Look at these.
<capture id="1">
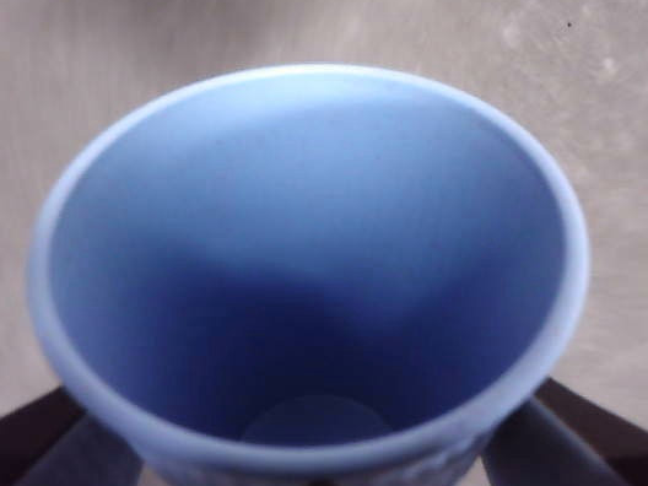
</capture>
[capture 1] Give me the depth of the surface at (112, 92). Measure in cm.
19.4 centimeters.
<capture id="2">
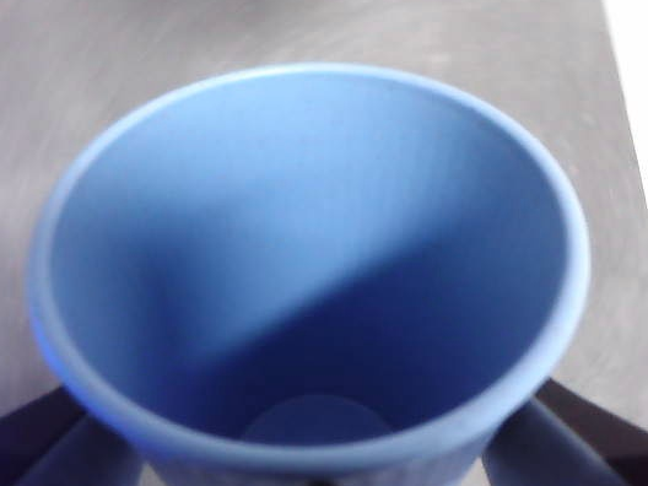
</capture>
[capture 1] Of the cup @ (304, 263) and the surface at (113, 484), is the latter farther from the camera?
No.
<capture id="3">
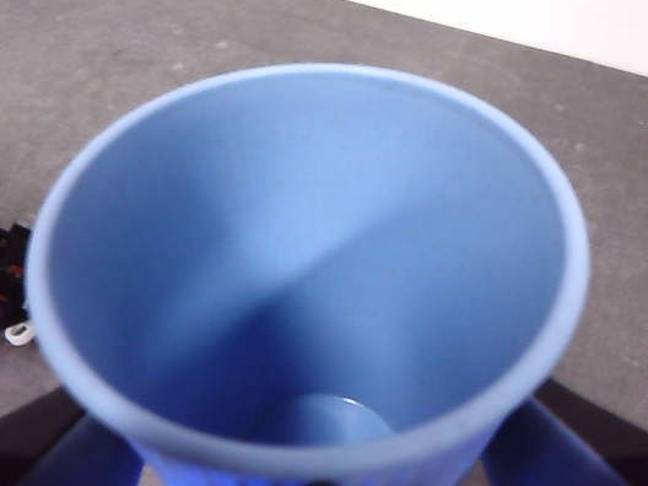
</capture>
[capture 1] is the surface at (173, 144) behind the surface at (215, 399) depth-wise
No.
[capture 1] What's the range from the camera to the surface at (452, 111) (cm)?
9.6 centimeters.
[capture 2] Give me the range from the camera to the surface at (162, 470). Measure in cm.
7.2 centimeters.
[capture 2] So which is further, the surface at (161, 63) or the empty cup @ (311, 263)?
The surface at (161, 63).
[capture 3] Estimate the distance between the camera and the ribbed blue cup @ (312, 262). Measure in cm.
13.2 centimeters.
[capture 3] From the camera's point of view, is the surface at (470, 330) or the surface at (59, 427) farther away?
The surface at (470, 330).
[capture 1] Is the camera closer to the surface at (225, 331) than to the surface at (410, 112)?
No.
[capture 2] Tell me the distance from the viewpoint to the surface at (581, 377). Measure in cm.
49.6 centimeters.
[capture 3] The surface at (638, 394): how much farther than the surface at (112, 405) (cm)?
32.0 centimeters.
